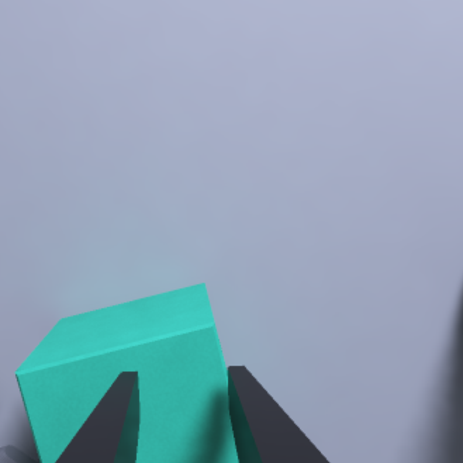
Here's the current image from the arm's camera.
(1) How far does the arm still need to advance before the fingertips are even with the block at x=172, y=404 in centimetres?
Solution: 0.7 centimetres
(2) lateral delta fingertips to the block at x=172, y=404
Report lengths in centimetres.
Solution: left: 0.3 centimetres
(3) Determine whether pixel x=41, y=283 is within 10 centimetres of the end-effector fingertips.
Solution: yes
